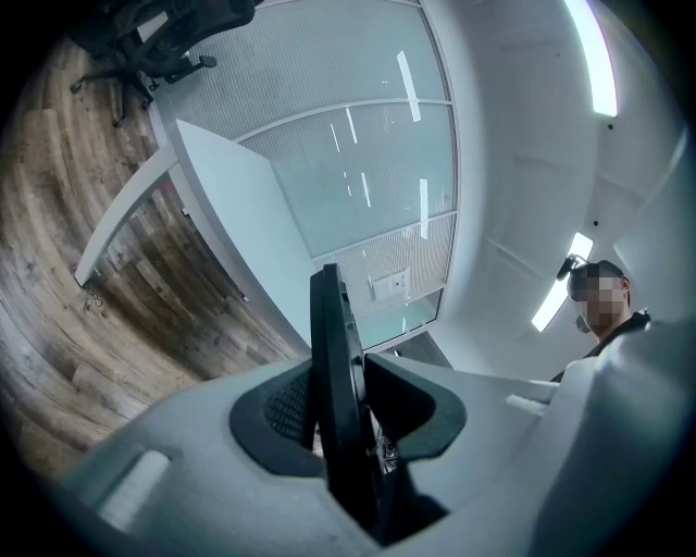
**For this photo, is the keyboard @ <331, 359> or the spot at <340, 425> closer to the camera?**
spot at <340, 425>

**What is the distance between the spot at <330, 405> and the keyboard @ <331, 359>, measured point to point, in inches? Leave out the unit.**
1.0

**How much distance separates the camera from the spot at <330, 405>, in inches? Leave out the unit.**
2.8

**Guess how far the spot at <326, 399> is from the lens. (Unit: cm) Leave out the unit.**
7.4

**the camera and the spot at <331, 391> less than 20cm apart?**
Yes.

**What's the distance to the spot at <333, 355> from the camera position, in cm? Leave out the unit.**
8.9

